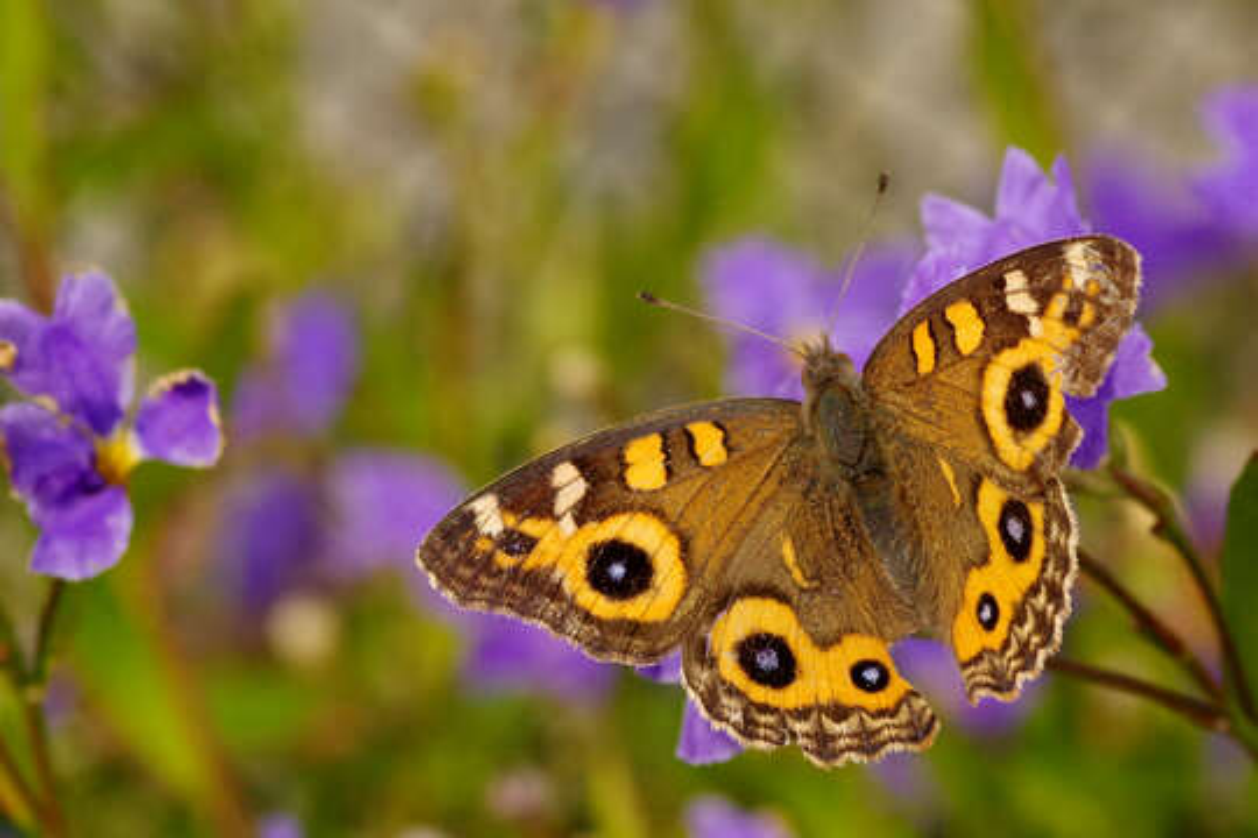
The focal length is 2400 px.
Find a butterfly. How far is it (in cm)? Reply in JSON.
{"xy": [830, 515], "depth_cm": 14.4}
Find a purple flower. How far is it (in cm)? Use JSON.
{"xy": [1012, 233], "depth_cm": 13.9}
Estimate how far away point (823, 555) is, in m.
0.141
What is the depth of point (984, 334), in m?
0.134
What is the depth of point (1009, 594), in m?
0.130
